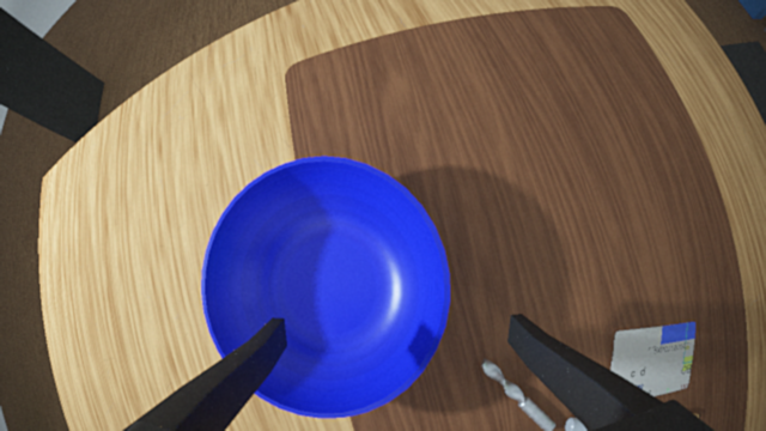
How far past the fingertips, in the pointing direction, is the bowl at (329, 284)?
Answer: 2.3 inches.
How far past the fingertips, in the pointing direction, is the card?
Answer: 0.4 inches.
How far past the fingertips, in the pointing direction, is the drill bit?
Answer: 0.7 inches.
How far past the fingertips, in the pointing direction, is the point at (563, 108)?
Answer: 2.9 inches.
